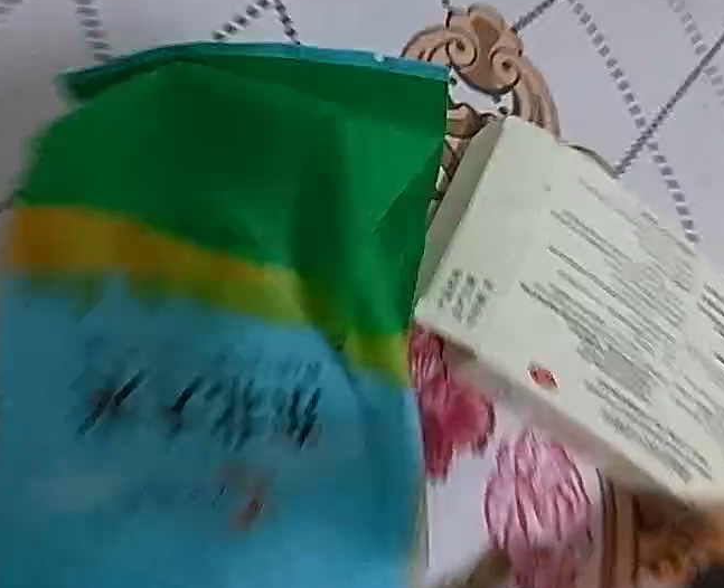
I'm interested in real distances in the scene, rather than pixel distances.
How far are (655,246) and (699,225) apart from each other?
3.6cm

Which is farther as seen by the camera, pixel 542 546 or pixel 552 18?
pixel 552 18

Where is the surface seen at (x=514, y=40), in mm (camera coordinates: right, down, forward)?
(59, -93, 237)

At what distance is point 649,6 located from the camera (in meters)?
0.27

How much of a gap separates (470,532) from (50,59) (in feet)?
0.63

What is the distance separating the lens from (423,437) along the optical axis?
0.19 metres

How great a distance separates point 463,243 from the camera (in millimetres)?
198

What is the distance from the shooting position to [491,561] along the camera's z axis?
18.6 centimetres

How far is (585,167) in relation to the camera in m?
0.22

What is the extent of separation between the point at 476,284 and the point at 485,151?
4.5 centimetres

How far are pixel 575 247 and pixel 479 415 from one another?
6.1 cm

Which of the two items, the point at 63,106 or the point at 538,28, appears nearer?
the point at 63,106

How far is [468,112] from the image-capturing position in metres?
0.22

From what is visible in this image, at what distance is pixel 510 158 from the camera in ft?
0.69

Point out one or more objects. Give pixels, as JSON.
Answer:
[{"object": "cream box", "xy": [608, 318]}, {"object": "blue-green packet", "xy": [205, 443]}]

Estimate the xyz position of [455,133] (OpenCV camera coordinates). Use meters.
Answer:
(0.032, -0.052, 0.219)

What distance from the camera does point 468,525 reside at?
0.19 m
